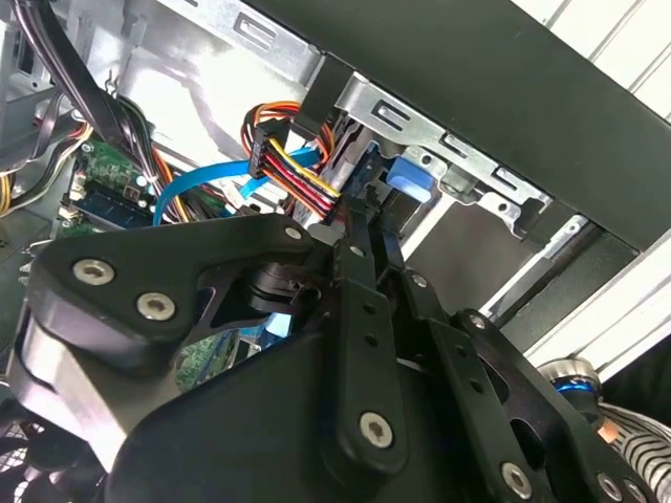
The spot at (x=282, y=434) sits 0.064 m from the camera.
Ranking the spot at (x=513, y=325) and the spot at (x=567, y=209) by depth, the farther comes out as the spot at (x=513, y=325).
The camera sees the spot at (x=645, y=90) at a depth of 0.287 m.
